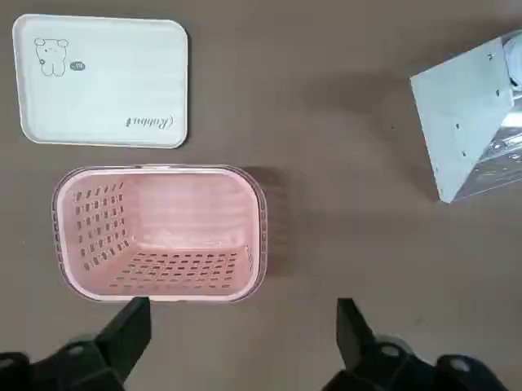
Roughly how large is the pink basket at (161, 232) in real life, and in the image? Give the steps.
Physical span ≈ 29.6 cm
Opposite edges: (55, 233), (266, 233)
Span in the image = 266 − 55 = 211 px
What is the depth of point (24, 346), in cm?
66.1
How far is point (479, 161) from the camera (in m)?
0.46
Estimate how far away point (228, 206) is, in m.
0.60
